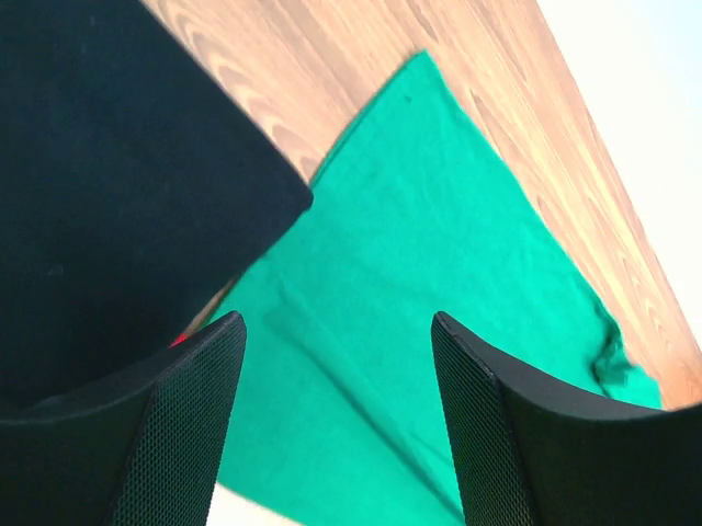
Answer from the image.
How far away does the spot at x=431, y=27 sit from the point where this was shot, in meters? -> Depth: 0.344 meters.
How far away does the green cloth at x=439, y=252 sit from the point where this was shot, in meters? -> Depth: 0.343 meters.
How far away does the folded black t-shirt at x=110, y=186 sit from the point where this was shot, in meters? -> Depth: 0.151 meters.
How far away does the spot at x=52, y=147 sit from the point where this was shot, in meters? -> Depth: 0.145 meters.
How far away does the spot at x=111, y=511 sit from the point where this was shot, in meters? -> Depth: 0.071 meters.
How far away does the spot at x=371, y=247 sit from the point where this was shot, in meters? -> Depth: 0.308 meters.
